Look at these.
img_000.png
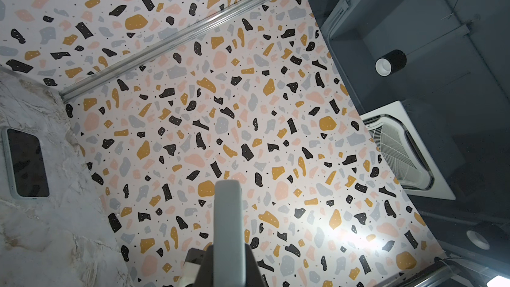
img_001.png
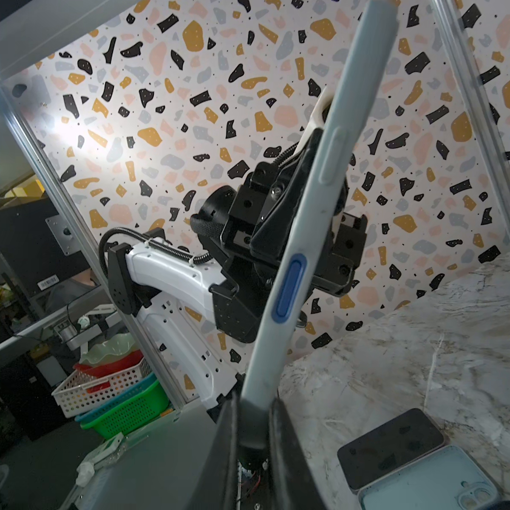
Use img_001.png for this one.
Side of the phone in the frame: right.
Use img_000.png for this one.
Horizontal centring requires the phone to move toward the right.
